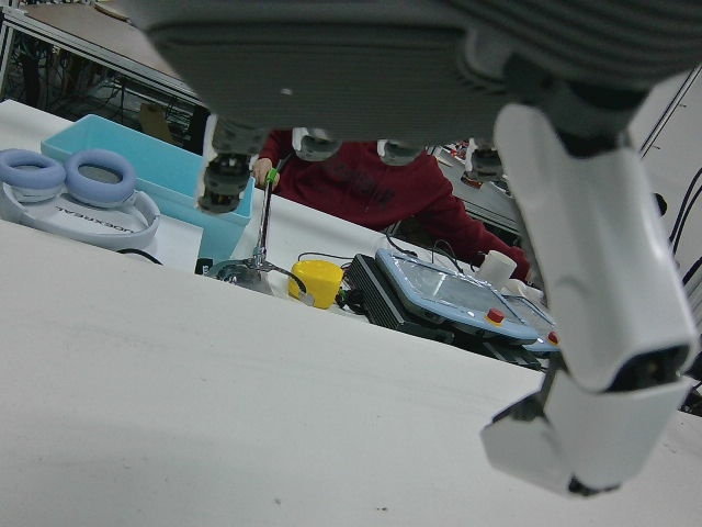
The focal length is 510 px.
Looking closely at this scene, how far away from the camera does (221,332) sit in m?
0.553

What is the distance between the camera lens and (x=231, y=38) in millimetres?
85

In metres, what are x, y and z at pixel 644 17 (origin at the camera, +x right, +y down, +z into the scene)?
(0.041, -0.034, 0.071)

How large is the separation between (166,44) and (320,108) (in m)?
0.030

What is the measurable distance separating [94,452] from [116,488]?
0.033 m

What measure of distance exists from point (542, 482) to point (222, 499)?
0.319 meters

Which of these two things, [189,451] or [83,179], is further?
[83,179]

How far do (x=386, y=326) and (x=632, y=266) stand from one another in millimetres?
789

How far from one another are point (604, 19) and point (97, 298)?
1.752 ft

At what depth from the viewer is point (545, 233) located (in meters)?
0.092

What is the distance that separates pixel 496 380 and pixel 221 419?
0.448 metres

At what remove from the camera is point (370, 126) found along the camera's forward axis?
0.349ft

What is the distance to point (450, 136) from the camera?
0.360 feet

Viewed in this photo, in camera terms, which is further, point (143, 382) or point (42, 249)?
point (42, 249)

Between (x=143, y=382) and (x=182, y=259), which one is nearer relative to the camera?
(x=143, y=382)

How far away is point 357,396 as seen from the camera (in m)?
0.560

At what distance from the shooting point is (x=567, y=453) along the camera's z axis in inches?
4.24

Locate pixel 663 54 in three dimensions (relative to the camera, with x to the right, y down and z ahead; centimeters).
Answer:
(4.4, -2.9, 7.1)

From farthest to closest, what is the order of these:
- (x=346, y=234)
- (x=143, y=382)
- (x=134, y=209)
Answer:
(x=346, y=234)
(x=134, y=209)
(x=143, y=382)

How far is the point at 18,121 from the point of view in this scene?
1.002 m

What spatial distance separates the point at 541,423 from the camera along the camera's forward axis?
0.114 m

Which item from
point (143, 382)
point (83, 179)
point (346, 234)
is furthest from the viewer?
point (346, 234)

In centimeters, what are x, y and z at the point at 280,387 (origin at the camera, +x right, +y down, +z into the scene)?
(-7.4, 12.9, 51.8)
